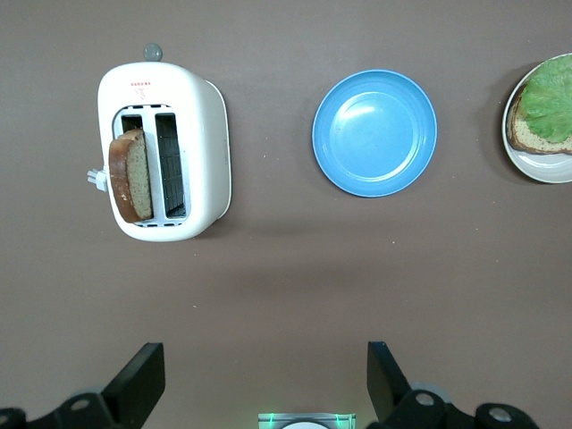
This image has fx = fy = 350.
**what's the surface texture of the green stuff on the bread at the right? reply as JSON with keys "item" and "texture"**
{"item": "green lettuce leaf", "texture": "wrinkled"}

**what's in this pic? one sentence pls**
A top-down view of a table with a white toaster holding a slice of bread, an empty blue plate, and a white plate with bread and lettuce, with black gripper parts at the bottom edge.

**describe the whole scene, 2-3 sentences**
A white toaster sits on the left of a plain brownish-gray surface with a slice of bread in one slot. An empty blue plate is in the upper middle, and a white plate with bread and green lettuce is cut off at the right edge. Black gripper arms reach in from the bottom corners.

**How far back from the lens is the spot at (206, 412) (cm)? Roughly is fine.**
69 cm

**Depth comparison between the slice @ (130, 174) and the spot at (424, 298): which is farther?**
The spot at (424, 298)

